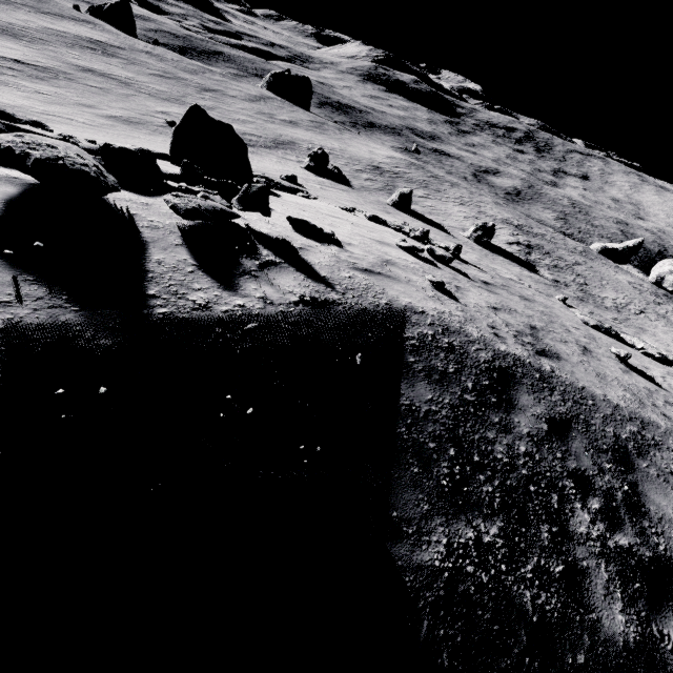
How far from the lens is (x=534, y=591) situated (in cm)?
318

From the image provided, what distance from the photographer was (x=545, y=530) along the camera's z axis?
374 centimetres

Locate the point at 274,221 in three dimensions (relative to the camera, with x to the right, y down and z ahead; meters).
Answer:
(-1.37, -2.57, 7.50)

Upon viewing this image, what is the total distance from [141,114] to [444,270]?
1668 inches

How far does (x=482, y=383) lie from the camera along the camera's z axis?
5160 millimetres

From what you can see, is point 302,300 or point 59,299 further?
point 302,300

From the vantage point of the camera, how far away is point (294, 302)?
4.43 metres

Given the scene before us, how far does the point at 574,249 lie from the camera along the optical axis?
161 ft

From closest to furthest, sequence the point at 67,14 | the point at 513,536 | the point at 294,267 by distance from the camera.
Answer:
the point at 513,536 → the point at 294,267 → the point at 67,14

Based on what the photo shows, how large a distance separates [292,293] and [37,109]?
3648 cm

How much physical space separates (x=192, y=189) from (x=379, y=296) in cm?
549

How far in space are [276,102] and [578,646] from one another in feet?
283

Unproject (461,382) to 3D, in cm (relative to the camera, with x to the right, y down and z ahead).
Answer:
(185, 68, 499)

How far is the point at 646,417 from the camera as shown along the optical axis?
6355mm

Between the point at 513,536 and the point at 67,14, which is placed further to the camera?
the point at 67,14

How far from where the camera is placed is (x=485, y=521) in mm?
3576

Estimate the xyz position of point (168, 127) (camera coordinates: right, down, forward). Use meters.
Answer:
(-17.83, -22.20, 35.78)

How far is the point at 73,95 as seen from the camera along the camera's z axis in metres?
34.6

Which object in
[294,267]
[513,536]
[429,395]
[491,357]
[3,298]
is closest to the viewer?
[3,298]

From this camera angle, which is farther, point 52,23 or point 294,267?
point 52,23

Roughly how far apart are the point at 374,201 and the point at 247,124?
28.2 metres

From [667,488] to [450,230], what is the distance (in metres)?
32.4

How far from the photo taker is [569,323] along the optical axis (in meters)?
12.0
